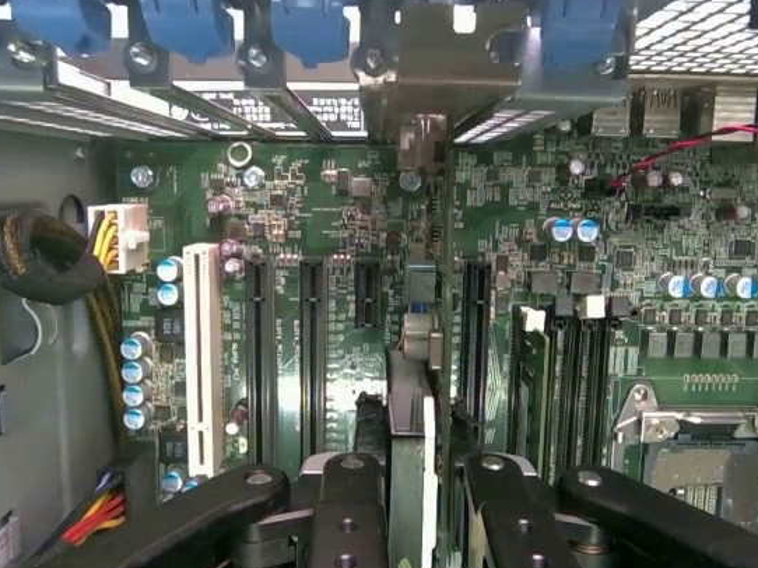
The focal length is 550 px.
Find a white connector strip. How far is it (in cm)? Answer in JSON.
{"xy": [199, 256], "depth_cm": 19.7}
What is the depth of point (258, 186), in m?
0.206
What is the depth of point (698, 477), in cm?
21.9
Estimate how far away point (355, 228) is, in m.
0.209
